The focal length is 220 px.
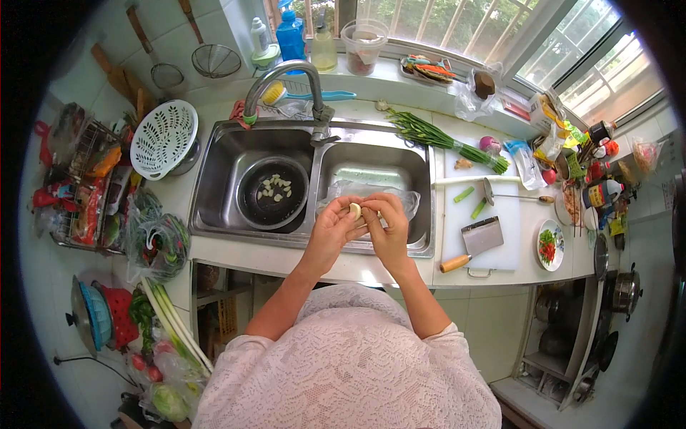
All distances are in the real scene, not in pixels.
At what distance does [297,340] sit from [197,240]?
517mm

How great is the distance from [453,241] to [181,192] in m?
0.907

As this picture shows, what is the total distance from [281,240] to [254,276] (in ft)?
2.556

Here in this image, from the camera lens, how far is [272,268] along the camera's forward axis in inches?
22.59

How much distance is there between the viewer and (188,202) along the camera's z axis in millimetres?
578

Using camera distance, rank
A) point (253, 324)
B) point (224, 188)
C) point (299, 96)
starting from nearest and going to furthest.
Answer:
point (253, 324)
point (299, 96)
point (224, 188)

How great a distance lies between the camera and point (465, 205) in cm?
61.1

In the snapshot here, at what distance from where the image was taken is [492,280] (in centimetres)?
59.4

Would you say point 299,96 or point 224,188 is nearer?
point 299,96

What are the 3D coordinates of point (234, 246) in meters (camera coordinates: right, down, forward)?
(-0.356, 0.059, 0.579)

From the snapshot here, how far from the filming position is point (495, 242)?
0.601 meters

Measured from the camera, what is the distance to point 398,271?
359mm

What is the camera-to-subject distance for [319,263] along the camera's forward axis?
1.057 feet

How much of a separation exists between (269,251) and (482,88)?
0.842 meters

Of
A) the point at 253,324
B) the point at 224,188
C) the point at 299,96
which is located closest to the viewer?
the point at 253,324

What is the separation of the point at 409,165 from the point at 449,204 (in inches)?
8.34

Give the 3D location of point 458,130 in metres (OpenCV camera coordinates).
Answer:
(0.367, -0.339, 0.670)

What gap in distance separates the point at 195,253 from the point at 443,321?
71.0cm

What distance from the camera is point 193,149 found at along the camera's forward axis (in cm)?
57.8

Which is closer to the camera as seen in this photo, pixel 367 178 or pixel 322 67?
pixel 322 67

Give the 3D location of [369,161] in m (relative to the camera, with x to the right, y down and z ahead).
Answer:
(0.052, -0.236, 0.786)

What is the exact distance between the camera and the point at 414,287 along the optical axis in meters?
0.359
